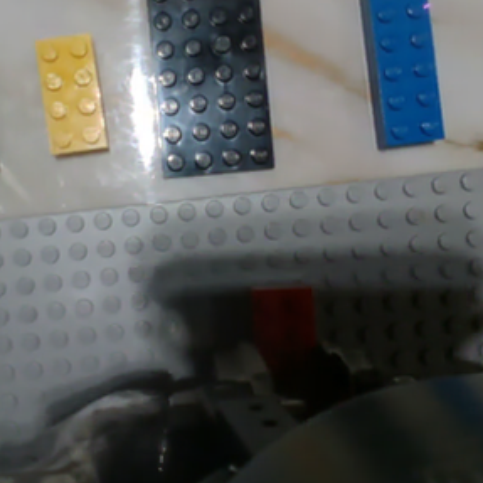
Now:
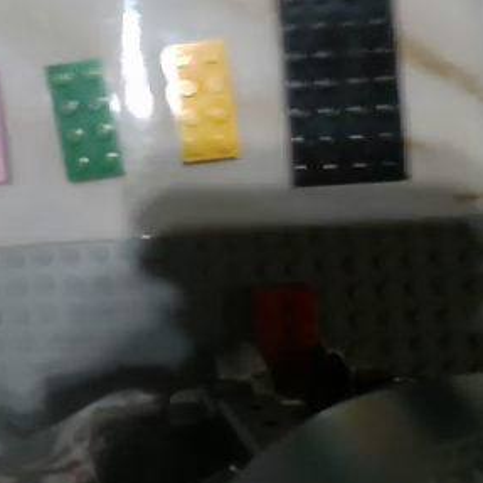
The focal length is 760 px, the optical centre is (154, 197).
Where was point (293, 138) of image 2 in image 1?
[163, 130]
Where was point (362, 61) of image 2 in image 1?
[230, 53]
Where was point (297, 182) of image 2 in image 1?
[167, 173]
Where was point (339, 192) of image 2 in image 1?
[210, 182]
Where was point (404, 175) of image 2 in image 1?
[272, 164]
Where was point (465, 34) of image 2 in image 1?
[327, 25]
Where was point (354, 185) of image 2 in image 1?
[225, 175]
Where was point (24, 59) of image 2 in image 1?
out of view
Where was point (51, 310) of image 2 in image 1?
out of view
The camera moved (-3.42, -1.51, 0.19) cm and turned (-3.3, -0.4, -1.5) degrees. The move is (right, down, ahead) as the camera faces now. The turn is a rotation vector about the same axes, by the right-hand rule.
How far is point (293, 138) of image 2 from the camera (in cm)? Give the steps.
Match in image 1: (163, 130)
Lens distortion: small
Corrected for the turn = (163, 130) rotated by (3.3, 0.4, 1.5) degrees = (171, 86)
Disparity in x = 171 - 293 = -122 px
Pixels from centre = 171 - 154 = 17 px
Depth = (focal length * move right - pixels from centre * move ahead) / disparity = (760 * (-3.42) - 17 * 0.19) / (-122) = (-2599.2 - 3.23) / (-122) = -2602.43 / (-122) = 21.3 cm
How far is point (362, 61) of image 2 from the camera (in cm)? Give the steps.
Match in image 1: (230, 53)
Lens distortion: small
Corrected for the turn = (230, 53) rotated by (3.3, 0.4, 1.5) degrees = (241, 9)
Disparity in x = 241 - 362 = -121 px
Pixels from centre = 241 - 154 = 87 px
Depth = (focal length * move right - pixels from centre * move ahead) / disparity = (760 * (-3.42) - 87 * 0.19) / (-121) = (-2599.2 - 16.53) / (-121) = -2615.73 / (-121) = 21.6 cm
